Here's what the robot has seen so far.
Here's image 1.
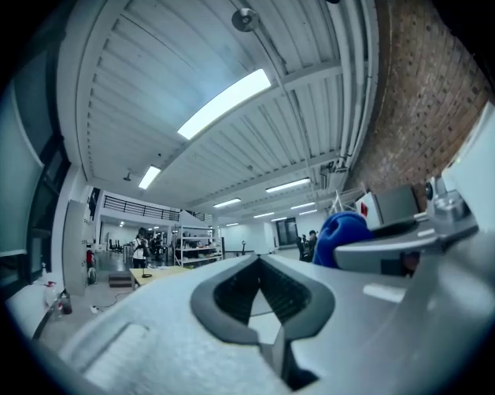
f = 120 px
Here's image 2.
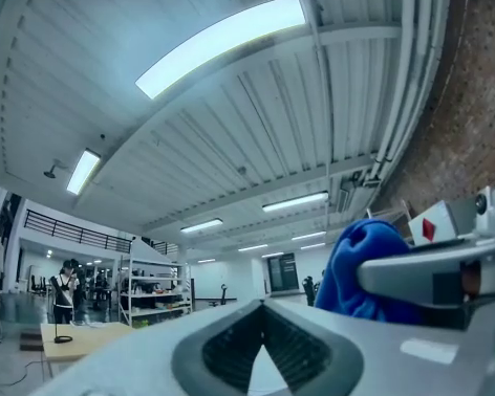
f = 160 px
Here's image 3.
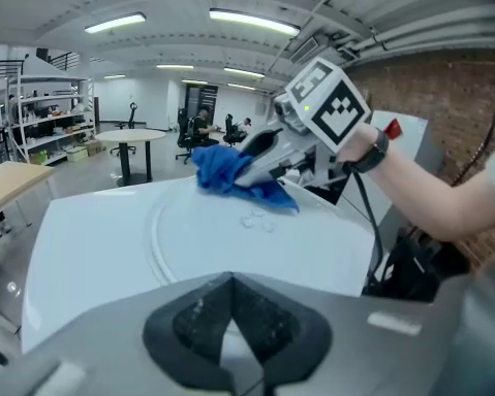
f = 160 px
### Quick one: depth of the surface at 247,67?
3.946 m

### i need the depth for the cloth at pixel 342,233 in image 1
0.104 m

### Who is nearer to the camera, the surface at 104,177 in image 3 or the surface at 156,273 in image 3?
the surface at 156,273 in image 3

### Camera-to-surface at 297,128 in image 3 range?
0.171 m

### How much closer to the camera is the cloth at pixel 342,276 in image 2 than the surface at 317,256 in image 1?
0.023 m

